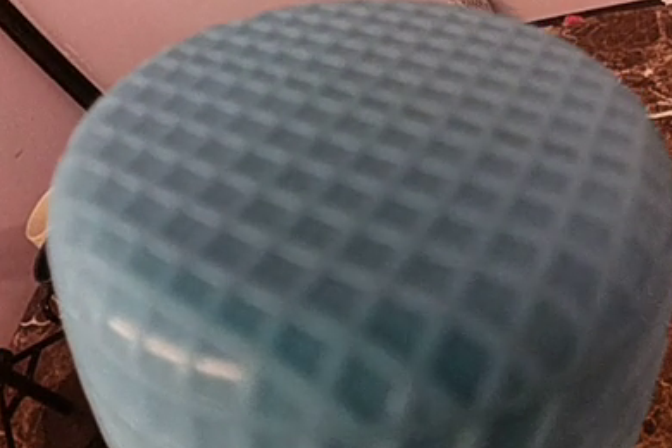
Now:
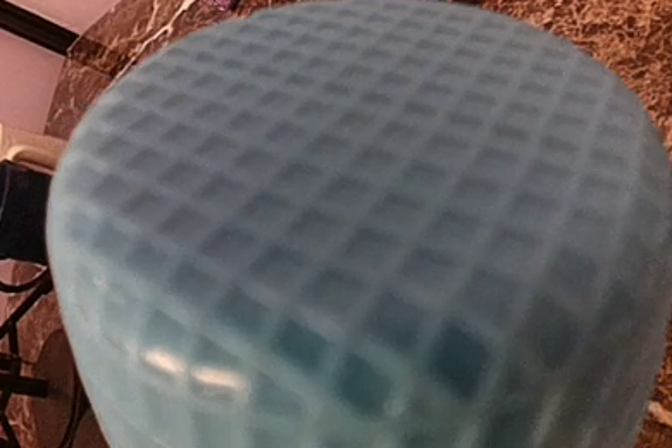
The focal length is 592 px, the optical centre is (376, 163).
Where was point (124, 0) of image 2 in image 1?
hidden
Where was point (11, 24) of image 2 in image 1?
[77, 93]
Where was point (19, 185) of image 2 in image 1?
hidden
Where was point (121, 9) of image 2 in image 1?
hidden
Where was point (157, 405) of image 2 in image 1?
on the gripper
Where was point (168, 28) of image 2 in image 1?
hidden
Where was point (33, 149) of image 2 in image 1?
hidden
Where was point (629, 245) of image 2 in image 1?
on the gripper
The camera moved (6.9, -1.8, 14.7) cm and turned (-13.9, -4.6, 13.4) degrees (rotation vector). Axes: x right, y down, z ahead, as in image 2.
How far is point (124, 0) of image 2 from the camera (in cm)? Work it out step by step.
Same point in image 1: hidden, so can't triangulate
Depth ~ 62.4 cm
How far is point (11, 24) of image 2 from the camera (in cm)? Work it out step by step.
Same point in image 1: (77, 93)
Lens distortion: too large to triangulate
Depth ~ 71.2 cm
